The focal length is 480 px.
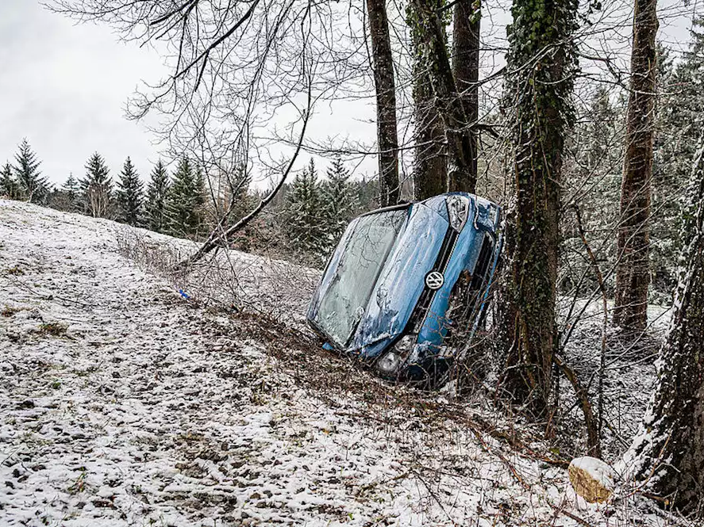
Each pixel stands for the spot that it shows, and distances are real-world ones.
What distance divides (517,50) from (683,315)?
2.93 m

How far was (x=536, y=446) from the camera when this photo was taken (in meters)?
3.94

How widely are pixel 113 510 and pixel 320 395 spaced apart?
2042 mm

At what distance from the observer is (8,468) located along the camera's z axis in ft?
9.84

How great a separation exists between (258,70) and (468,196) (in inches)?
171

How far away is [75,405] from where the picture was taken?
3.95m

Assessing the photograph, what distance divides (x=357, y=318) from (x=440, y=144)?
121 inches

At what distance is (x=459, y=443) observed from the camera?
3.82m

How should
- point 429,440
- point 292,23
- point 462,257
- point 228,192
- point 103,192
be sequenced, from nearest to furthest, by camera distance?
point 429,440, point 462,257, point 292,23, point 228,192, point 103,192

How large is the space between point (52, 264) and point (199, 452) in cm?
682

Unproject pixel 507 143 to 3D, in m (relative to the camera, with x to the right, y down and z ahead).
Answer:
(1.59, -1.23, 4.76)

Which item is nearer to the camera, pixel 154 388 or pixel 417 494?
pixel 417 494

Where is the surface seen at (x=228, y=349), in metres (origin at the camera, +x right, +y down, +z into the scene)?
(-1.34, 0.96, 5.55)

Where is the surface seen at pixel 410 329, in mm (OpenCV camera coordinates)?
(612, 673, 4884)

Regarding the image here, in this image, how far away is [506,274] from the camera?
467 cm

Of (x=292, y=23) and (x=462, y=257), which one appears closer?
(x=462, y=257)

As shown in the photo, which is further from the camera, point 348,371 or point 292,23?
point 292,23

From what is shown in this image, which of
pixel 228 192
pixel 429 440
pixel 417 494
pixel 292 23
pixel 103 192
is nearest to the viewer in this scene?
pixel 417 494

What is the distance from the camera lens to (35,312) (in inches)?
231

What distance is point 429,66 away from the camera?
20.7 feet

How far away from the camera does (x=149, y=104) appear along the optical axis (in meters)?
7.67

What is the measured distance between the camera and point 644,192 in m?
7.42

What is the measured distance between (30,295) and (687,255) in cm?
723
